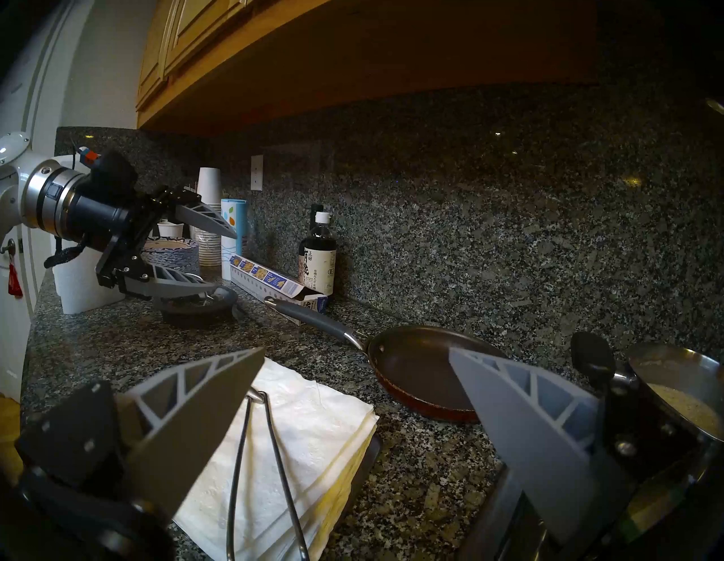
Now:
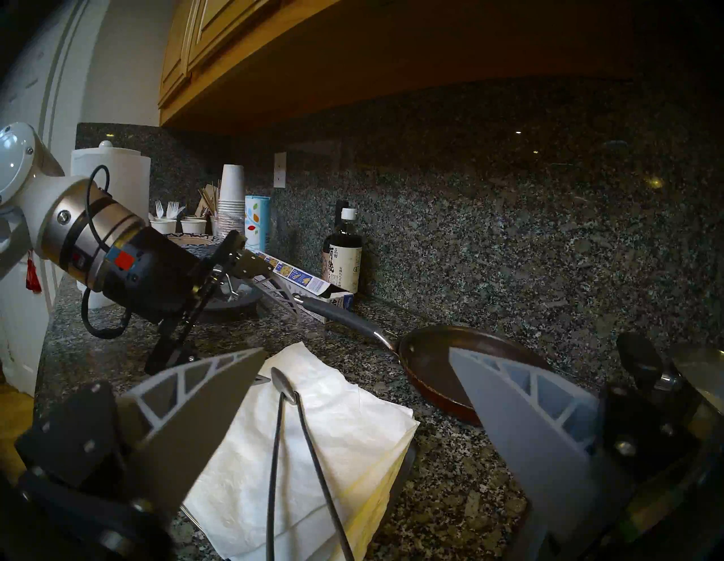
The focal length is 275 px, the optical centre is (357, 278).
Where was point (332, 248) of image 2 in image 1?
[306, 251]
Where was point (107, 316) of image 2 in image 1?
[85, 321]
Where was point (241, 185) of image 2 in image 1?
[218, 188]
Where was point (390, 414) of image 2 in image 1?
[353, 411]
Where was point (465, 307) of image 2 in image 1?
[436, 307]
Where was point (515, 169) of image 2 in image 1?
[480, 174]
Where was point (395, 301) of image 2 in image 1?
[370, 302]
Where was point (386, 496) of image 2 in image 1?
[347, 488]
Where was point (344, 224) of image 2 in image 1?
[318, 227]
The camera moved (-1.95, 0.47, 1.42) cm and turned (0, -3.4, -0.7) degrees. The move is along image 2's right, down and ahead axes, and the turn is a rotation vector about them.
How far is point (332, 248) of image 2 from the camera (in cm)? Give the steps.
In image 1: (306, 251)
Lens distortion: small
Without the rotation = (306, 251) rotated by (0, 3.4, 0.7) degrees = (323, 251)
Parallax in x = 323 - 332 = -9 px, too small to triangulate
Depth ≈ 57.2 cm
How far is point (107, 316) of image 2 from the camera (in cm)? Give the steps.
In image 1: (85, 321)
Lens distortion: too large to triangulate
Depth ≈ 42.6 cm
